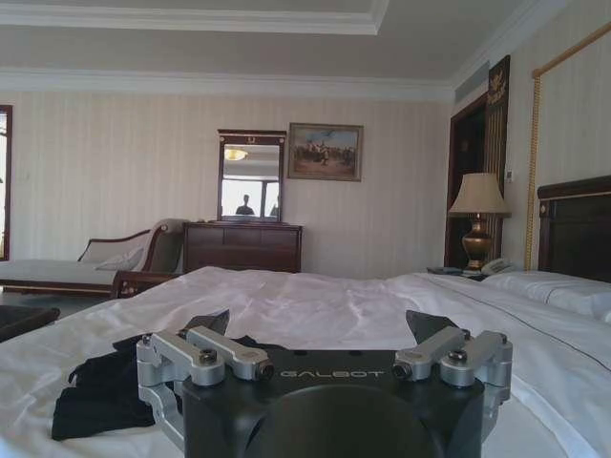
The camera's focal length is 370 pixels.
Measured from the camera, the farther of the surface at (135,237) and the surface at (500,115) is the surface at (135,237).
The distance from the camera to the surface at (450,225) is 12.6 ft.
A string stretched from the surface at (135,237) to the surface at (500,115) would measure 11.7 ft.
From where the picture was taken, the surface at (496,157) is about 9.6 ft away.
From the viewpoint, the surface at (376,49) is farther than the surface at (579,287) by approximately 5.6 ft.
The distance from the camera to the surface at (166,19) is 9.8 ft.
